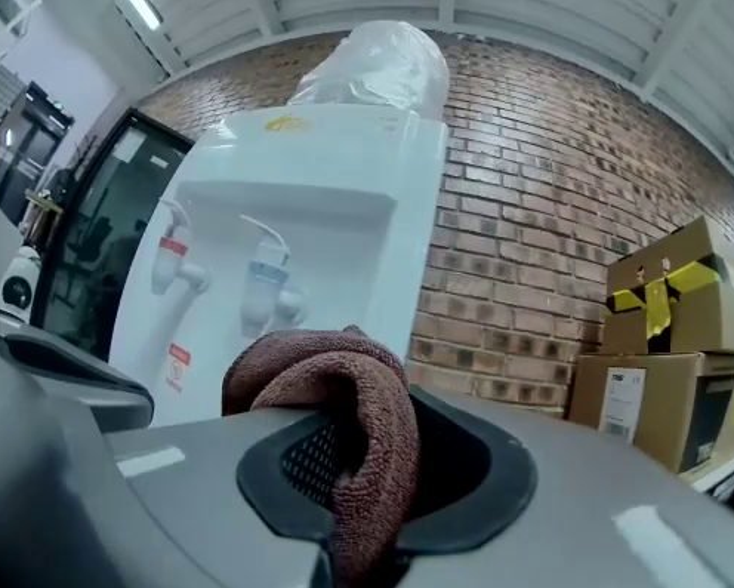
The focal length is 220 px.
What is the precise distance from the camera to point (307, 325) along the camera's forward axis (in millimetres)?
170

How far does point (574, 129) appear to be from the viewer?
0.547 metres

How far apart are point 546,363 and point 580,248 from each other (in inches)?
14.21

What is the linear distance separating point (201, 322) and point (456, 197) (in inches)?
25.43

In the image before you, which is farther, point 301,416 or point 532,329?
point 532,329

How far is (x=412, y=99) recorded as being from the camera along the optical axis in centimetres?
25.7

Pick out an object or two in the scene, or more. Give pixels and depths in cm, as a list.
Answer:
- cloth (344, 385): 8.7 cm

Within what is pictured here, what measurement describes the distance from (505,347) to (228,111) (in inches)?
63.62

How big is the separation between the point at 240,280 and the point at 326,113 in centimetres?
17.4

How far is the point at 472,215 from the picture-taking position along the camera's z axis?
561 mm

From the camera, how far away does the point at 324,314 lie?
0.555 ft

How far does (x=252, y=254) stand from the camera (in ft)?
0.632

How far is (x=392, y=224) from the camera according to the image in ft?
0.472

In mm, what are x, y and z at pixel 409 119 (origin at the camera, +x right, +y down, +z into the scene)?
(34, -151, 159)

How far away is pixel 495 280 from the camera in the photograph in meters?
0.519

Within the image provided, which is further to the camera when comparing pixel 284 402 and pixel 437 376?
pixel 437 376

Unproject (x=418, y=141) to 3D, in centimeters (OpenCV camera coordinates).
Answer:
(3.9, -12.2, 15.3)

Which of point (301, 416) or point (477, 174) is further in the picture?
point (477, 174)
